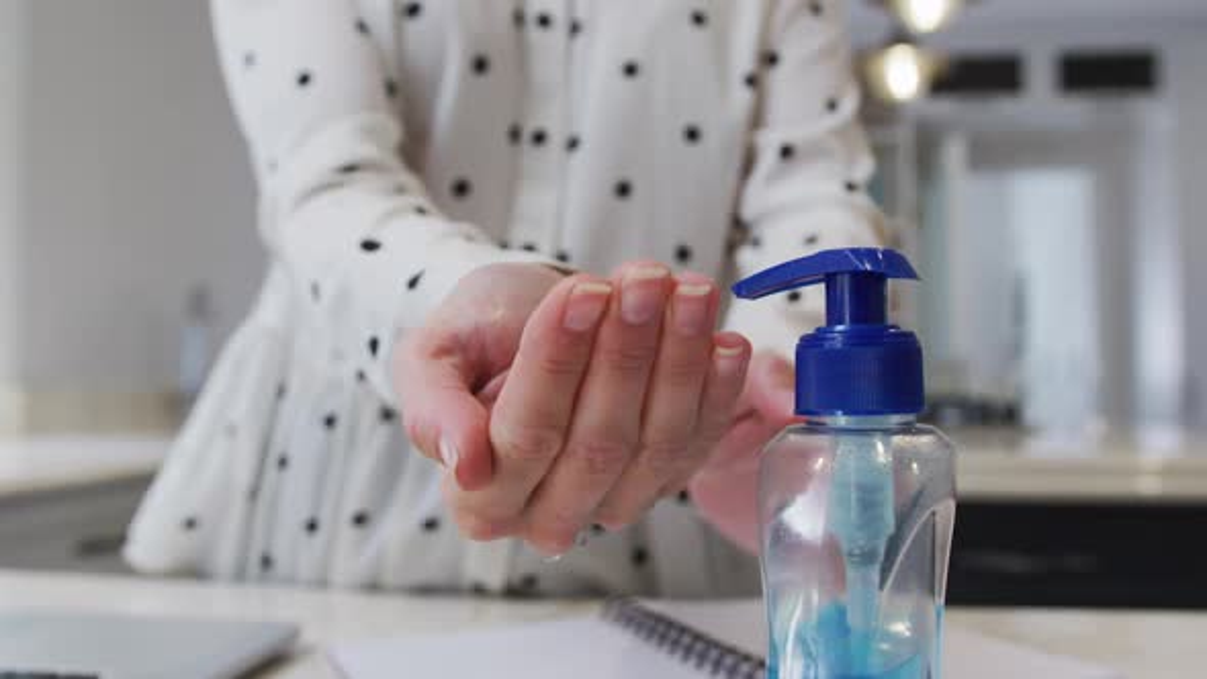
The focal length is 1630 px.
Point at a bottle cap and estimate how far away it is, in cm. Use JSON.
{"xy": [850, 334], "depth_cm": 41.4}
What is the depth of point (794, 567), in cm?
43.7
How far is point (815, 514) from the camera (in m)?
0.433
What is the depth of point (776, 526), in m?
0.442
